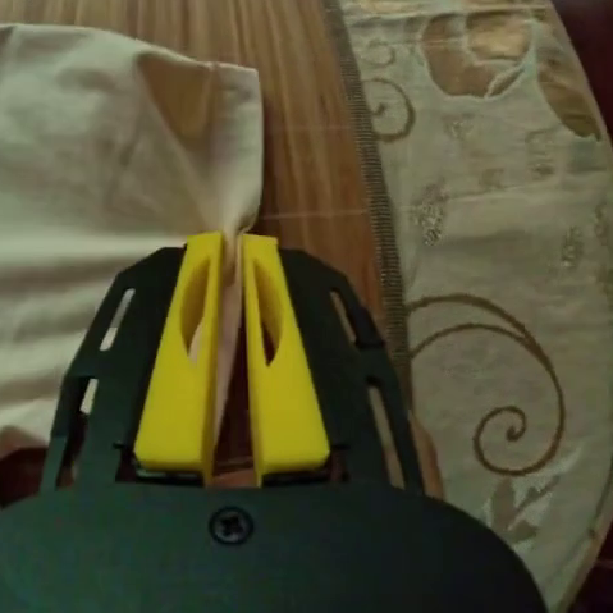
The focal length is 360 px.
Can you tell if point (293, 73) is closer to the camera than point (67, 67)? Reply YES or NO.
NO
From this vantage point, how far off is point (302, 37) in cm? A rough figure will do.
18 centimetres
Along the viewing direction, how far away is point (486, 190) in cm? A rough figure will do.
19 centimetres
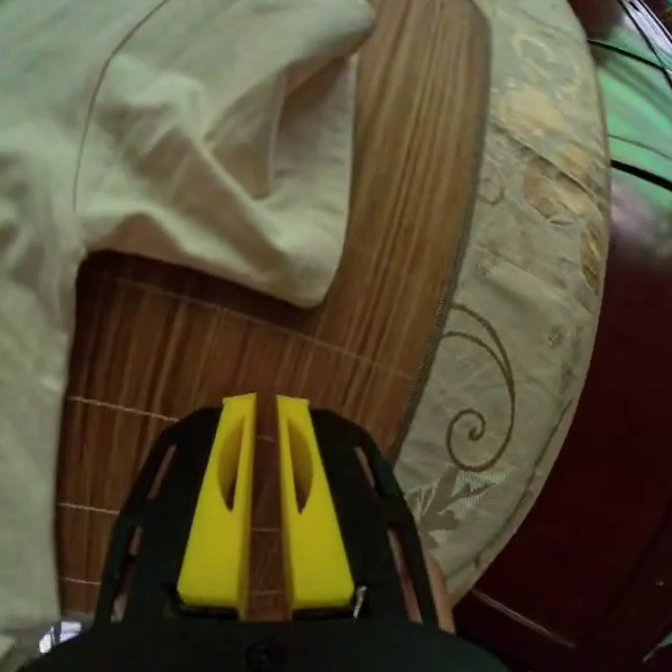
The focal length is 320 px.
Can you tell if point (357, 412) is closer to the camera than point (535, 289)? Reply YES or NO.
YES
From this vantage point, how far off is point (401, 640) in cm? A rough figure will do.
4 centimetres
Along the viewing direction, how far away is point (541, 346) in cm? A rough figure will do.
25 centimetres
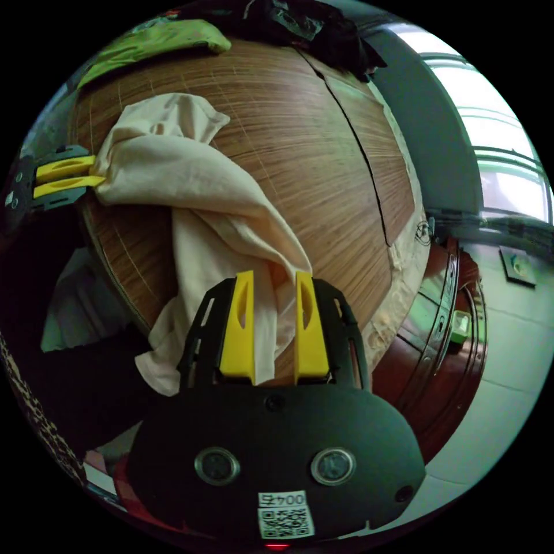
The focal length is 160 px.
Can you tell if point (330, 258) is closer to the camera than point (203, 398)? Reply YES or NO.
NO
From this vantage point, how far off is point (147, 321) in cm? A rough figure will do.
20 centimetres
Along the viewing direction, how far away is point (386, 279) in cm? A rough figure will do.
59 centimetres
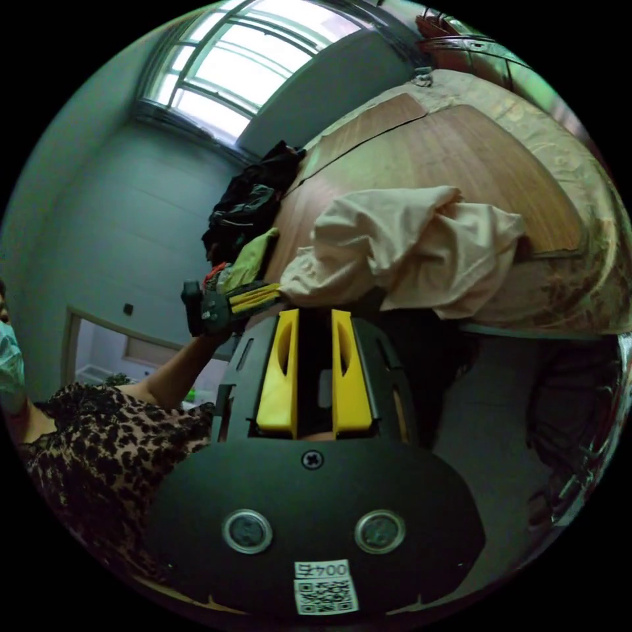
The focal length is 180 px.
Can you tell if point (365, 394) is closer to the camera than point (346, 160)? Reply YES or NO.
YES
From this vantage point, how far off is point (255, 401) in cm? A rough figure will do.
7 centimetres
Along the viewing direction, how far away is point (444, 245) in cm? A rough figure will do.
21 centimetres
